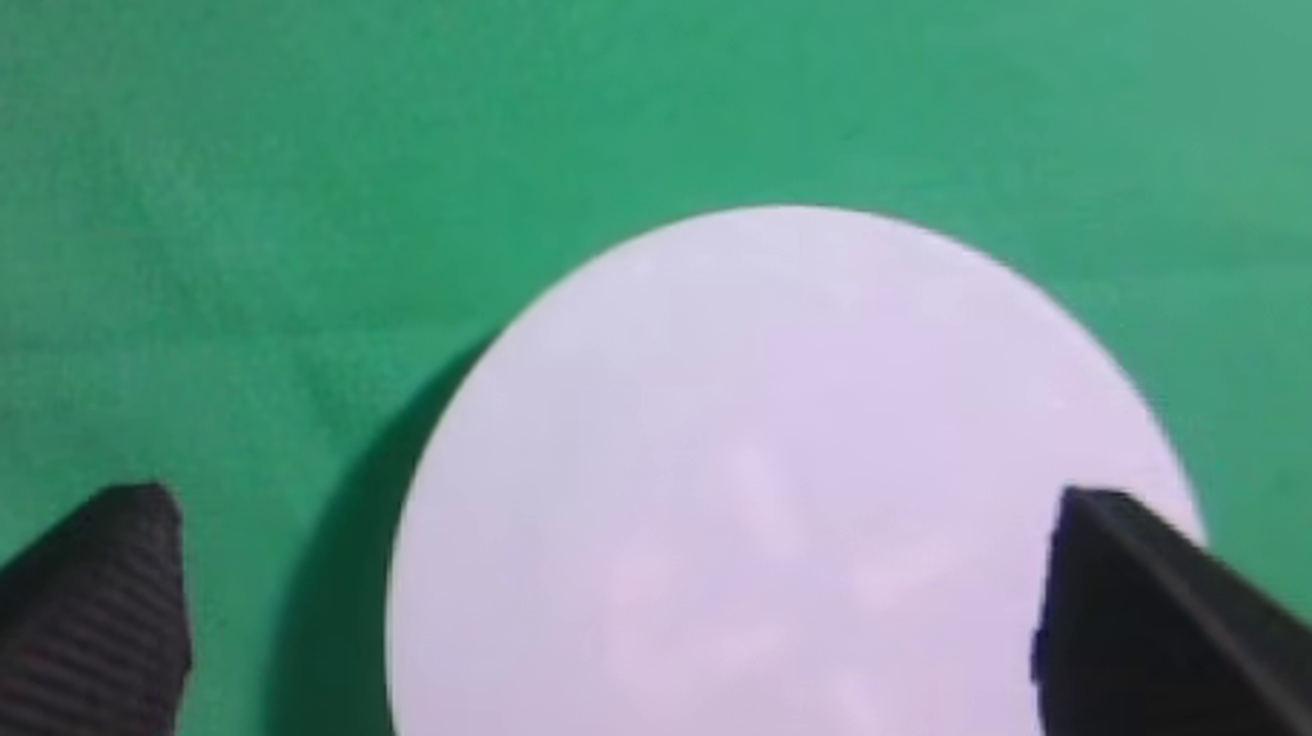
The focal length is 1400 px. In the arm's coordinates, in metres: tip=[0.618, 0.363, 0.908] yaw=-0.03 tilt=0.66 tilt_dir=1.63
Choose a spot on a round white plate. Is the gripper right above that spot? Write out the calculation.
Round white plate: pixel (720, 565)
Where the gripper would land: (653, 616)
Gap right in the image ≈ 0.010 m
Gap up in the image ≈ 0.007 m
Image right, in the arm's axes = (cos(yaw), sin(yaw)) = (cos(-0.03), sin(-0.03)) = (1.000, -0.030)
Image up, in the arm's axes = (-sin(yaw), cos(yaw)) = (0.030, 1.000)
Move = gap right × image right + gap up × image up = 0.010 × (1.000, -0.030) + 0.007 × (0.030, 1.000) = (0.010, 0.007) m
New position = tip + move = (0.618, 0.363) + (0.010, 0.007) = (0.628, 0.370) m
Distance to move = √(0.010² + 0.007²) = 0.012 m
Lined up (within 0.02 m)? 0.012 < 0.02, so yes
